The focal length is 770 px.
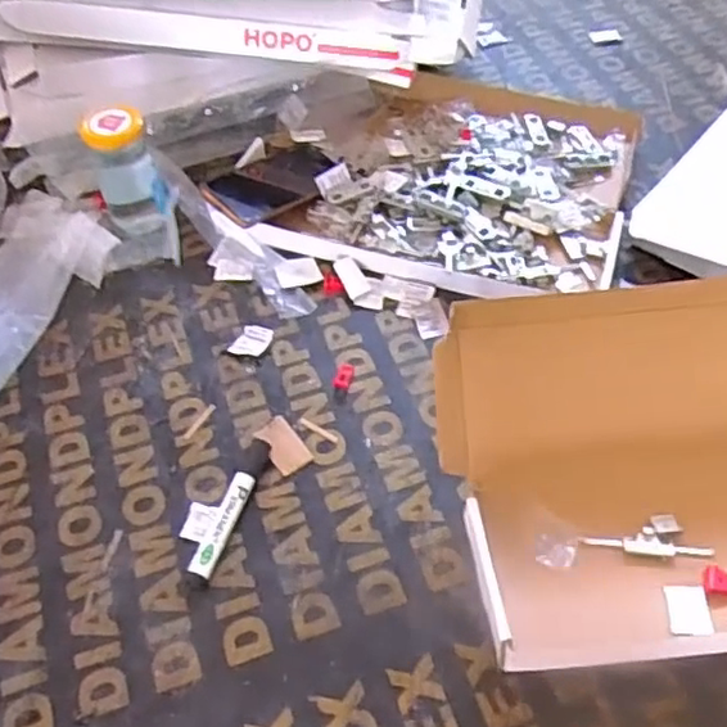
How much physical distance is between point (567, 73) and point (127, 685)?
882 millimetres

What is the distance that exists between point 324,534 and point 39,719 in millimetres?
239

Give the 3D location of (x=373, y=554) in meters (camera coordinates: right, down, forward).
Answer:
(0.008, 0.150, 0.607)

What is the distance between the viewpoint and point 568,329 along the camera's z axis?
64.2cm

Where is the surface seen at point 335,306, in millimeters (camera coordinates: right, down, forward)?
(-27, -57, 763)

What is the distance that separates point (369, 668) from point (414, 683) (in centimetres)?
3.4

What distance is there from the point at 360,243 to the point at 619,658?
46.3 centimetres

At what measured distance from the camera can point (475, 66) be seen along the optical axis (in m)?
1.01

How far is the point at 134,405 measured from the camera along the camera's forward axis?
2.293 ft

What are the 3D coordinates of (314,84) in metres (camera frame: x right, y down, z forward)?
(-0.061, -0.347, 0.958)

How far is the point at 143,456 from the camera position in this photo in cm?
66.6

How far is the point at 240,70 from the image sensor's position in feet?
2.91

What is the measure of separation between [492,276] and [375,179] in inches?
7.37

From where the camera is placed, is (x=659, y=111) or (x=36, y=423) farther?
(x=659, y=111)

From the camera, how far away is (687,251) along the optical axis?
748 mm

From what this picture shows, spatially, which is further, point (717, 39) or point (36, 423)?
point (717, 39)

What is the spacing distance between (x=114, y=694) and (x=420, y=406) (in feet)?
1.10

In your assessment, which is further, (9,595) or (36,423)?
(36,423)

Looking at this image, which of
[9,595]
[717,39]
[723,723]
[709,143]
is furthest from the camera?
[717,39]

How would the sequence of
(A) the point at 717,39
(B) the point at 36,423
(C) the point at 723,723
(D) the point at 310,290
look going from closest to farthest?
(C) the point at 723,723
(B) the point at 36,423
(D) the point at 310,290
(A) the point at 717,39

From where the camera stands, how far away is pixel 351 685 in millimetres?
551

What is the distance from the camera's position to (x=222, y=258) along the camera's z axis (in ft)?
2.64

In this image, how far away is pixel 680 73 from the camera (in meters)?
1.01
